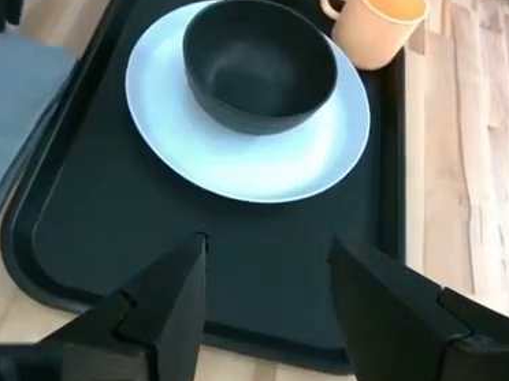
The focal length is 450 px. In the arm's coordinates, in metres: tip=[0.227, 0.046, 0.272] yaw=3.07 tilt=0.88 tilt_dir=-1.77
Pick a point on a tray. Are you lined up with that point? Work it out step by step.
Tray: at (103, 210)
Where the gripper would land, going straight down: (193, 377)
Error right in the image: about -0.088 m
Error up in the image: about 0.136 m
Image right, in the arm's axes = (cos(yaw), sin(yaw)) = (cos(3.07), sin(3.07)) = (-0.997, 0.072)
Image up, in the arm's axes = (-sin(yaw), cos(yaw)) = (-0.072, -0.997)
Move = error right * image right + error up * image up = -0.088 * (-0.997, 0.072) + 0.136 * (-0.072, -0.997) = (0.078, -0.142) m
Goal = tip + move = (0.227, 0.046) + (0.078, -0.142) = (0.305, -0.096) m
Length of the move = sqrt(0.078^2 + (-0.142)^2) = 0.162 m
Lined up (within 0.02 m)? 0.162 >= 0.02, so no
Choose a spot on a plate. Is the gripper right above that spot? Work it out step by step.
Plate: at (275, 168)
Where the gripper would land, going straight down: (193, 377)
Error right in the image: about 0.073 m
Error up in the image: about 0.195 m
Image right, in the arm's axes = (cos(yaw), sin(yaw)) = (cos(3.07), sin(3.07)) = (-0.997, 0.072)
Image up, in the arm's axes = (-sin(yaw), cos(yaw)) = (-0.072, -0.997)
Move = error right * image right + error up * image up = 0.073 * (-0.997, 0.072) + 0.195 * (-0.072, -0.997) = (-0.087, -0.189) m
Goal = tip + move = (0.227, 0.046) + (-0.087, -0.189) = (0.140, -0.143) m
Length of the move = sqrt((-0.087)^2 + (-0.189)^2) = 0.208 m
Lined up (within 0.02 m)? 0.208 >= 0.02, so no
